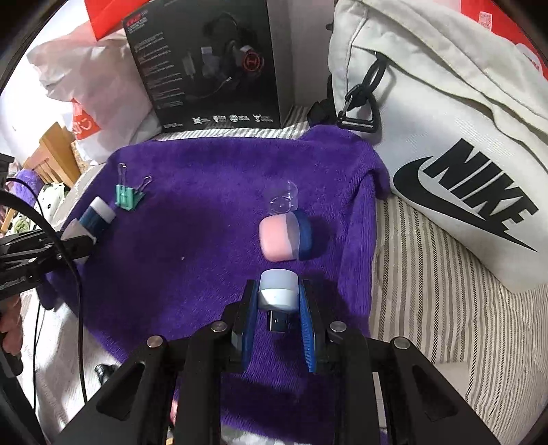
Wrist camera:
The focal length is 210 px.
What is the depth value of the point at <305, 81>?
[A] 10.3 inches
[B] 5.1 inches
A

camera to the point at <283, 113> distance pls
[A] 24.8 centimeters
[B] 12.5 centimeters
A

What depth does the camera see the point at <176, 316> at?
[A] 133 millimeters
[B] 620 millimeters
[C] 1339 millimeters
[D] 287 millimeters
A

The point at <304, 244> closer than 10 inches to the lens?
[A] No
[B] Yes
B

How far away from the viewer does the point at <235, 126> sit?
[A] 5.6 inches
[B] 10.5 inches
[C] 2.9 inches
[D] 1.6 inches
B

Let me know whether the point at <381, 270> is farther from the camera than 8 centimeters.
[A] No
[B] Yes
B

